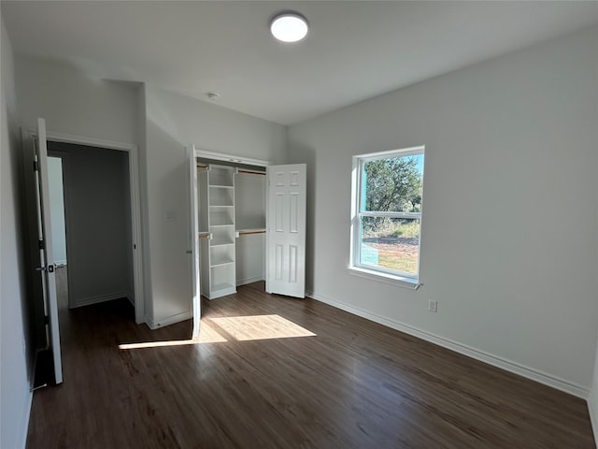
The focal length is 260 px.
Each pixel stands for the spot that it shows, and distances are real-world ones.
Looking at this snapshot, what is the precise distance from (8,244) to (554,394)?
12.8 feet

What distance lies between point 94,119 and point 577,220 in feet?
14.1

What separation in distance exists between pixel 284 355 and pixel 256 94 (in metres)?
2.79

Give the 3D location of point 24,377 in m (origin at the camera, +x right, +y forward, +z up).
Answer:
(-1.85, 1.76, -1.03)

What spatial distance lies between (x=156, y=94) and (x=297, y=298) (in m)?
3.14

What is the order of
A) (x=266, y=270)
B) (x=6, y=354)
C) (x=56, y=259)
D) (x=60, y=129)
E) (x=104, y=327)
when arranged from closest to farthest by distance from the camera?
(x=6, y=354)
(x=60, y=129)
(x=104, y=327)
(x=266, y=270)
(x=56, y=259)

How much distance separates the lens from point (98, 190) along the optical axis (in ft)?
12.0

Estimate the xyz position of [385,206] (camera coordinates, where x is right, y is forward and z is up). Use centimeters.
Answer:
(104, 315, 22)

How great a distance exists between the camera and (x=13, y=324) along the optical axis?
1.55 meters

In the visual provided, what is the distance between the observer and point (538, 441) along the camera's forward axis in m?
1.58

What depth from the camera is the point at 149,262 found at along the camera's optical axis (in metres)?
2.92

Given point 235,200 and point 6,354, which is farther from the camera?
point 235,200

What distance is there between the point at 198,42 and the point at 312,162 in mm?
2107

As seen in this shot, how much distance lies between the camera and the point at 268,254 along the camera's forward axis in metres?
4.14

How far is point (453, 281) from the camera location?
8.34 ft

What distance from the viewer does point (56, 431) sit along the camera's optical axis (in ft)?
5.33

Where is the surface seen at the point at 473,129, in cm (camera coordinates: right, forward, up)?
(158, 236, 86)

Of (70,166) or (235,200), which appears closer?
(70,166)

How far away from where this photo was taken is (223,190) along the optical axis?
4.26 m

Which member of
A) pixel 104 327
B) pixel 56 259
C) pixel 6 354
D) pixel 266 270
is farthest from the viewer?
pixel 56 259

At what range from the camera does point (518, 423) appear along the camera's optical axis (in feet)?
5.63

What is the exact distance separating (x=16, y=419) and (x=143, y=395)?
68 cm
